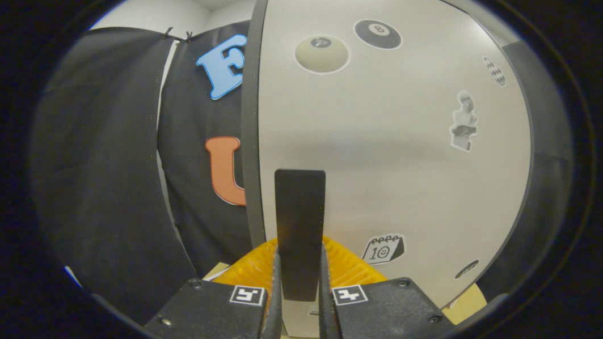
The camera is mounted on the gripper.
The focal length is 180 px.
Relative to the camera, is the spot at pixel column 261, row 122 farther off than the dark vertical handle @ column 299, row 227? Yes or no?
Yes
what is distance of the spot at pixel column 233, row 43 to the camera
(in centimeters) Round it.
60 cm
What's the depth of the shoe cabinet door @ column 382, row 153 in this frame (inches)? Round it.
5 in
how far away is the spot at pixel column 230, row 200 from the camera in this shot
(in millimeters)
666 mm
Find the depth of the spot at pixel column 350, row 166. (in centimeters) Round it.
14 cm
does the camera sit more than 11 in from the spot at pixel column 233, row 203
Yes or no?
Yes
